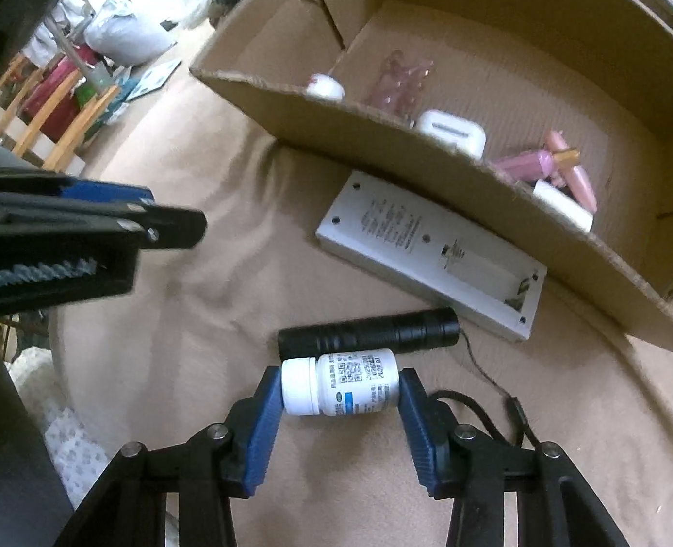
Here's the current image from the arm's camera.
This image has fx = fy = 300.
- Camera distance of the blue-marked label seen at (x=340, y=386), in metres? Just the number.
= 0.106
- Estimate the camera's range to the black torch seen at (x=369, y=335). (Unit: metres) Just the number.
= 0.133
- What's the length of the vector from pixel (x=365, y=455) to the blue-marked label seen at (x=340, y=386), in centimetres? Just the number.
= 5.0
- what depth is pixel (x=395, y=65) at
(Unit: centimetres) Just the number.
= 17.5
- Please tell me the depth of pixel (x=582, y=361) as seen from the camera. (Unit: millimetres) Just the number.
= 122
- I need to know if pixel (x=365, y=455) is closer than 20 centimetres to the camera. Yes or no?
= yes
